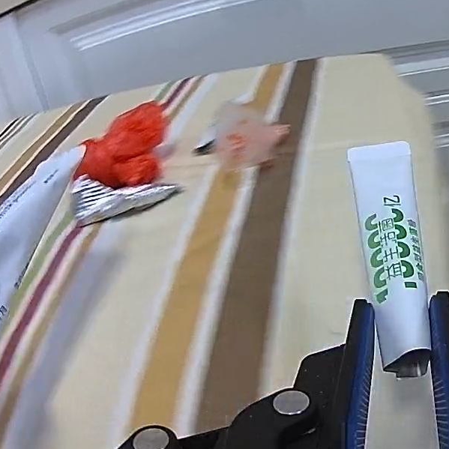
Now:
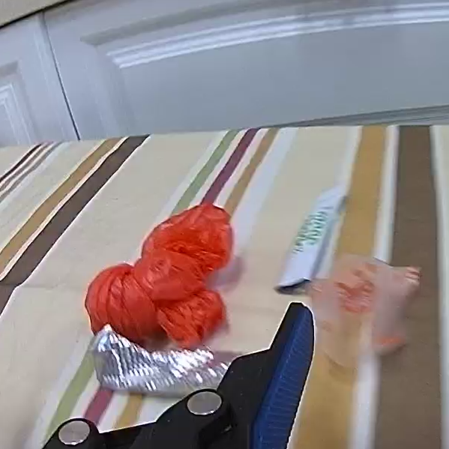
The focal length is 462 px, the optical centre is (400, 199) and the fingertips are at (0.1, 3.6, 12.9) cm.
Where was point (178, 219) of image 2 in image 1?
[131, 112]
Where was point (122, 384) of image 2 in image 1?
[89, 213]
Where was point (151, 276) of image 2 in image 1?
[112, 141]
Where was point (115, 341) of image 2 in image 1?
[87, 183]
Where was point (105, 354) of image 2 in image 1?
[78, 194]
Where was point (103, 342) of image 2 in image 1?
[79, 185]
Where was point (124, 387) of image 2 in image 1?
[90, 215]
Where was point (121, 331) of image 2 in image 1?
[91, 176]
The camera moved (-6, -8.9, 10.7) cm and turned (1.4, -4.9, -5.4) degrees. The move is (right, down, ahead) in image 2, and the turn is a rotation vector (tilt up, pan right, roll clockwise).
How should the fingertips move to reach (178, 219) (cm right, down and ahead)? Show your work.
Match in image 1: (131, 112)
Lens distortion: too large to triangulate
Depth: about 22.4 cm
Right of the camera: about -11.8 cm
Down from the camera: about 1.0 cm
From the fingertips = (right, down, depth) - fingertips = (-11.8, 1.0, 22.4) - (0.1, 3.6, 12.9) = (-11.9, -2.6, 9.5) cm
Between the fingers? no
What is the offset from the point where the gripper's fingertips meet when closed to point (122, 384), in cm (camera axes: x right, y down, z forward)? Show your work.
Match in image 1: (89, 213)
Lens distortion: too large to triangulate
Depth: about 17.5 cm
Right of the camera: about -13.0 cm
Down from the camera: about 8.7 cm
From the fingertips = (right, down, depth) - fingertips = (-13.0, 8.7, 17.5) - (0.1, 3.6, 12.9) = (-13.1, 5.1, 4.6) cm
Between the fingers? no
